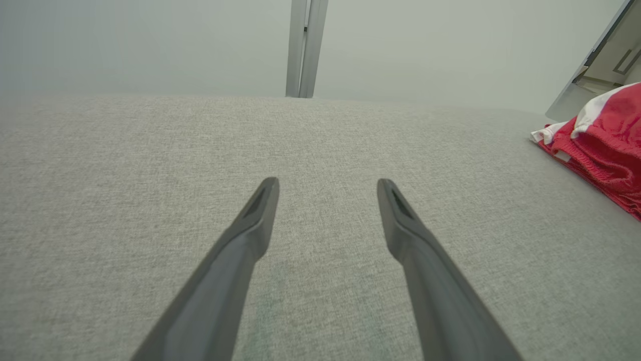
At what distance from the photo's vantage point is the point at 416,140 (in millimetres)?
278

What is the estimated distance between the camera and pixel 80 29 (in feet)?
1.444

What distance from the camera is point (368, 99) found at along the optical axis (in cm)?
70.4

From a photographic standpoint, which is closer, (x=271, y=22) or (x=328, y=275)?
(x=328, y=275)

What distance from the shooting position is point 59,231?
0.427 ft

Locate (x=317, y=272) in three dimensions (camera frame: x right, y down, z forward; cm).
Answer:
(-0.1, 5.7, 13.8)

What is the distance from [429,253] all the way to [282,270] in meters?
0.090

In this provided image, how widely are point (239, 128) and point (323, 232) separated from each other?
141 millimetres

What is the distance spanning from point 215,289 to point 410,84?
0.761m

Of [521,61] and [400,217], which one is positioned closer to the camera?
[400,217]

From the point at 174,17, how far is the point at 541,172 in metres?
0.654

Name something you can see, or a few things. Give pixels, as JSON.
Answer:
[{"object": "garment", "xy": [605, 140]}]

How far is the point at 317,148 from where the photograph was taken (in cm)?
23.3

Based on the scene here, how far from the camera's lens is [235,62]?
1.816 feet

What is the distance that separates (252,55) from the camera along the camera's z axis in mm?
553

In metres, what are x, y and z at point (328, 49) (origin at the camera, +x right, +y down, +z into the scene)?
(0.022, -0.297, 0.589)

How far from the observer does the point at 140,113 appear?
0.240m
